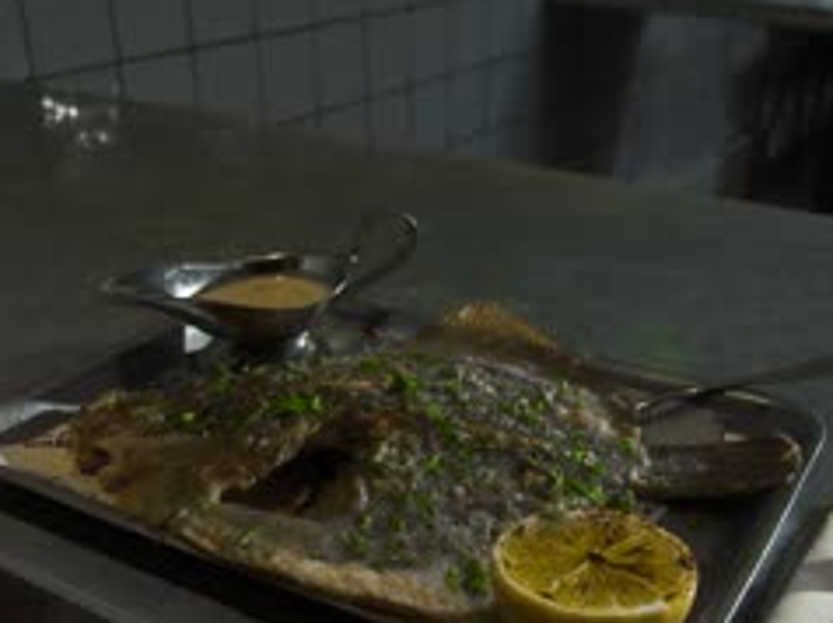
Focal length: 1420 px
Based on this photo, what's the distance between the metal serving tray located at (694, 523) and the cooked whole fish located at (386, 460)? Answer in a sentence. In the real scene, the metal serving tray located at (694, 523) and the cooked whole fish located at (386, 460) are separated by 11.6 cm, point to point.
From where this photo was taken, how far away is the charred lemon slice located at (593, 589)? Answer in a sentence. The depth of the charred lemon slice located at (593, 589) is 44.3 cm.
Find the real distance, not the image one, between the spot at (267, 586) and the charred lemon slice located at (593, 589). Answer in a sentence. Measured in 3D, the distance from the spot at (267, 586) to the charred lemon slice located at (593, 589) is 12.0 cm.
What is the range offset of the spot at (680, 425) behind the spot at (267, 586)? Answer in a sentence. The additional distance from the camera to the spot at (680, 425), beyond the spot at (267, 586), is 9.0 cm.
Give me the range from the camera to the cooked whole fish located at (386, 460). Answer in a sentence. The range from the camera to the cooked whole fish located at (386, 460) is 52.4 cm.
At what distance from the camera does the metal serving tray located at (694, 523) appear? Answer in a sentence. The metal serving tray located at (694, 523) is at a depth of 52.6 cm.
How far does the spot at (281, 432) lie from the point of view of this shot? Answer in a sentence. Seen from the camera, the spot at (281, 432) lies at a depth of 52.5 cm.
